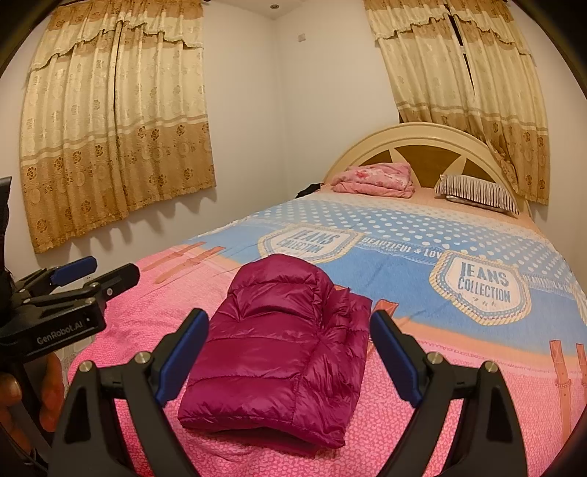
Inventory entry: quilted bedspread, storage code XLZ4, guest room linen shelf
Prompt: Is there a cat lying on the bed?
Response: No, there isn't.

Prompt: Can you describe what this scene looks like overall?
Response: It's a bedroom with pale walls, patterned beige curtains and a large bed with a curved wooden headboard. A puffy magenta garment lies on the pink and blue printed bedding. Black gripper parts reach in from the bottom and left edges of the view.

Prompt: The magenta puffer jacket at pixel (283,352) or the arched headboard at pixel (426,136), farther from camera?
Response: arched headboard

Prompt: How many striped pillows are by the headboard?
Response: One.

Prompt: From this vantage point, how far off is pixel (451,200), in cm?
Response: 111.8

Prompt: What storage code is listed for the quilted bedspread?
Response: The storage code listed is XLZ4.

